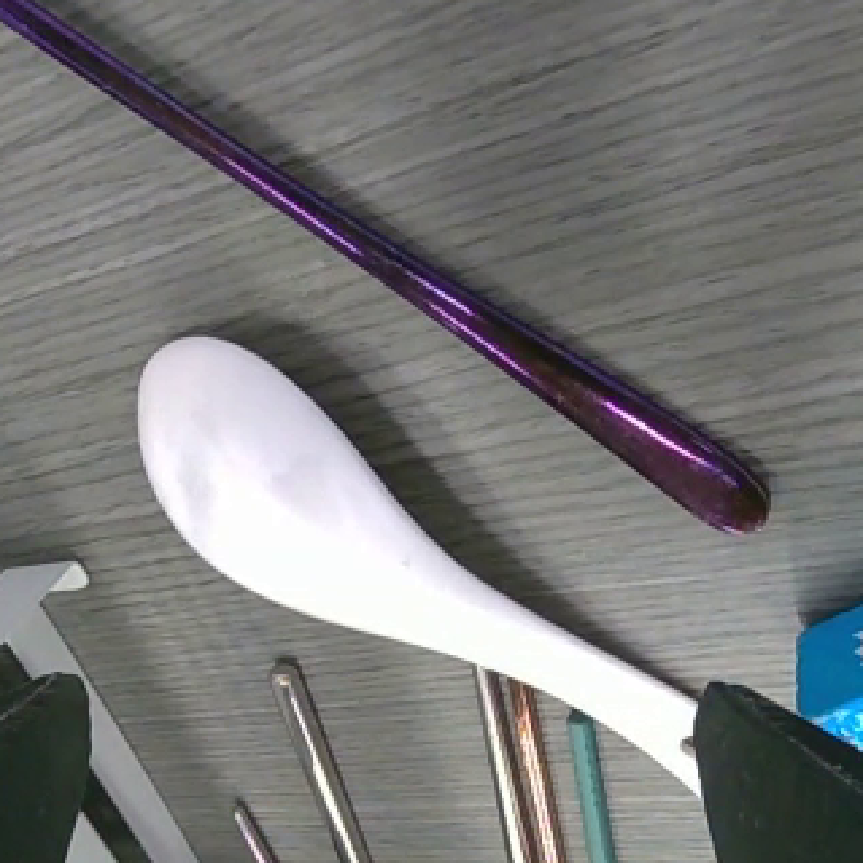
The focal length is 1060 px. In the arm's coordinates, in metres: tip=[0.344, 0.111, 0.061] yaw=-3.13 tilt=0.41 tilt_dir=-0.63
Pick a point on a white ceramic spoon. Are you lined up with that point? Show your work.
White ceramic spoon: at (349, 551)
Going straight down, the gripper lands at: (457, 563)
Offset right in the picture ≈ -0.016 m
Offset up in the picture ≈ 0.002 m
Picture right, in the arm's axes = (cos(yaw), sin(yaw)) = (cos(-3.13), sin(-3.13)) = (-1.000, -0.012)
Picture up, in the arm's axes = (-sin(yaw), cos(yaw)) = (0.012, -1.000)
Move = offset right × picture right + offset up × picture up = -0.016 × (-1.000, -0.012) + 0.002 × (0.012, -1.000) = (0.016, -0.002) m
New position = tip + move = (0.344, 0.111) + (0.016, -0.002) = (0.360, 0.109) m
Distance to move = √(0.016² + (-0.002)²) = 0.016 m
Lined up (within 0.02 m)? 0.016 < 0.02, so yes
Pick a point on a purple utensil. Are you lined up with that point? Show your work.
Purple utensil: at (322, 219)
Going straight down, the gripper lands at: (457, 563)
Offset right in the picture ≈ -0.024 m
Offset up in the picture ≈ 0.052 m
Picture right, in the arm's axes = (cos(yaw), sin(yaw)) = (cos(-3.13), sin(-3.13)) = (-1.000, -0.012)
Picture up, in the arm's axes = (-sin(yaw), cos(yaw)) = (0.012, -1.000)
Move = offset right × picture right + offset up × picture up = -0.024 × (-1.000, -0.012) + 0.052 × (0.012, -1.000) = (0.025, -0.052) m
New position = tip + move = (0.344, 0.111) + (0.025, -0.052) = (0.369, 0.059) m
Distance to move = √(0.025² + (-0.052)²) = 0.058 m
Lined up (within 0.02 m)? 0.058 ≥ 0.02, so no
